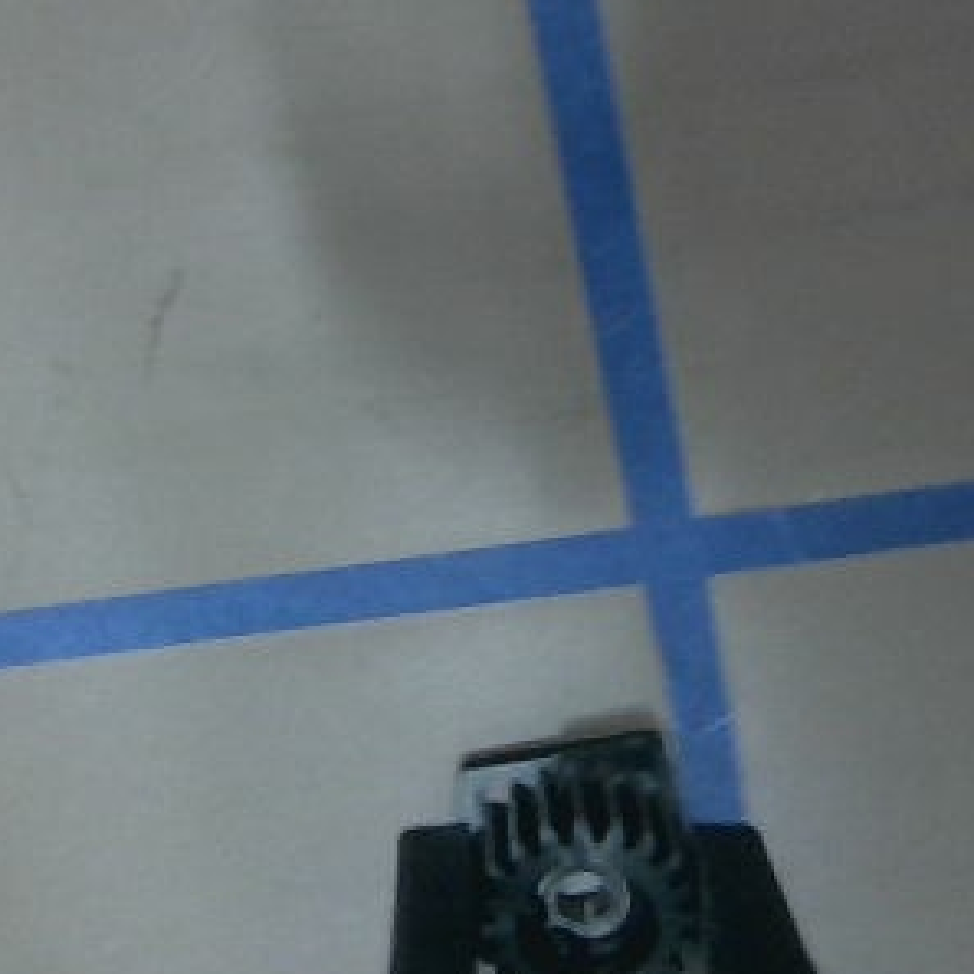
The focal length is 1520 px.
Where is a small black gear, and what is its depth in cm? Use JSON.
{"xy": [588, 851], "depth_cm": 15.0}
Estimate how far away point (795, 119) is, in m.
0.221
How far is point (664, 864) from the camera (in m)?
0.147
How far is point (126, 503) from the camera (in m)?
0.244
